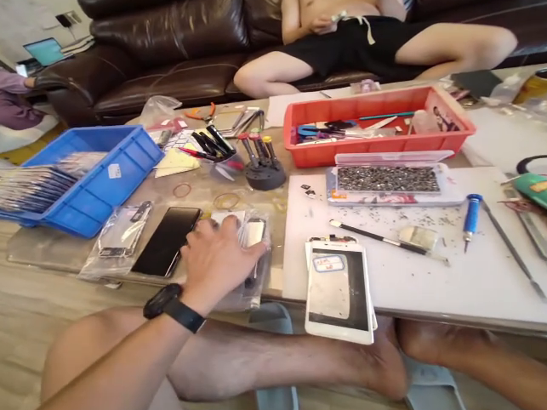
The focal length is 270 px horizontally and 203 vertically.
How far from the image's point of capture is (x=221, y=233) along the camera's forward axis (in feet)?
1.28

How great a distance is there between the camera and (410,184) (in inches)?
17.35

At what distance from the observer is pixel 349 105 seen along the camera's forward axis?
0.56 m

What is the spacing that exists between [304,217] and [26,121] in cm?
208.3

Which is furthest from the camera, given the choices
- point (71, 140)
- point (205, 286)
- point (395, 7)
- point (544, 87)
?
point (395, 7)

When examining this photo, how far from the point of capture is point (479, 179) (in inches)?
17.44

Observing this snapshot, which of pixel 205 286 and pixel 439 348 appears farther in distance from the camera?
pixel 439 348

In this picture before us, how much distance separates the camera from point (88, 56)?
122.6cm

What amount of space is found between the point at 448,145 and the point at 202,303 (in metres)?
0.47

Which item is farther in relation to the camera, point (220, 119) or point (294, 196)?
point (220, 119)

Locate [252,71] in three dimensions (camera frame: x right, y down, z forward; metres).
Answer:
(-0.066, -0.584, 0.798)

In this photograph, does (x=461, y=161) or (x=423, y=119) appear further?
(x=423, y=119)

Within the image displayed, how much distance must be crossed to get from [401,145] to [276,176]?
223 millimetres

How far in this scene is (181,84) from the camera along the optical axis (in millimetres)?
1073

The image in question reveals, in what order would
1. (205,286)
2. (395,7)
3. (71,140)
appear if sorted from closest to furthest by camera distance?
(205,286)
(71,140)
(395,7)

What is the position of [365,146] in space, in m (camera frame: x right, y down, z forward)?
(0.161, -0.137, 0.477)

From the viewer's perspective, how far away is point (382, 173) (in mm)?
460

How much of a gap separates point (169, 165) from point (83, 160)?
20.7 cm

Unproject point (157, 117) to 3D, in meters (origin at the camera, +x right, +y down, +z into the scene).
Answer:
(-0.362, -0.359, 0.750)

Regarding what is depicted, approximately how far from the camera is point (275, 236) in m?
0.45

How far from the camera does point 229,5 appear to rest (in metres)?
1.06

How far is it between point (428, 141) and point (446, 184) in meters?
0.10

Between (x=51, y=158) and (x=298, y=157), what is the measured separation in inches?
24.91
